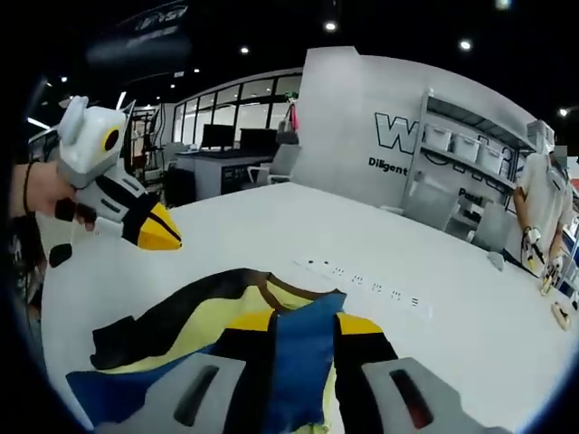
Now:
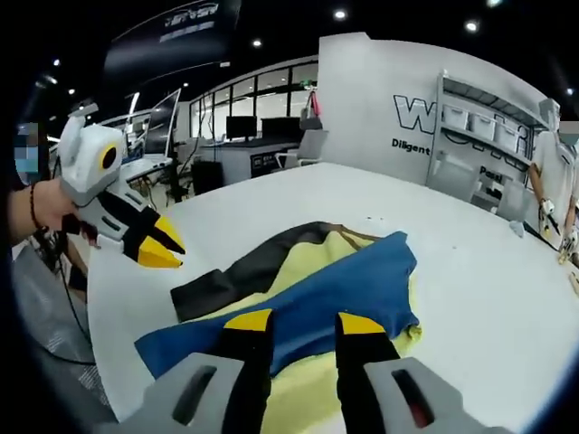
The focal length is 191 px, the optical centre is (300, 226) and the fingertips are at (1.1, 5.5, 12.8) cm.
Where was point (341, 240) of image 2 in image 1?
[258, 298]
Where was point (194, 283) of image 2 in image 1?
[111, 328]
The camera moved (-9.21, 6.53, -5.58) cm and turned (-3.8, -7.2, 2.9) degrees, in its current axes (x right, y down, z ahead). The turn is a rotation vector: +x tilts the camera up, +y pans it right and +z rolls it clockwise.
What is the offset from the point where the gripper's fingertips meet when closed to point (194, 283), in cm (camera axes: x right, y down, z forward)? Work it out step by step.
Match in image 1: (111, 328)
Lens distortion: too large to triangulate
Depth ≈ 23.2 cm
Right of the camera ≈ -14.9 cm
Down from the camera ≈ 8.0 cm
From the fingertips = (right, down, depth) - fingertips = (-14.9, 8.0, 23.2) - (1.1, 5.5, 12.8) = (-16.0, 2.5, 10.4) cm
Between the fingers? no
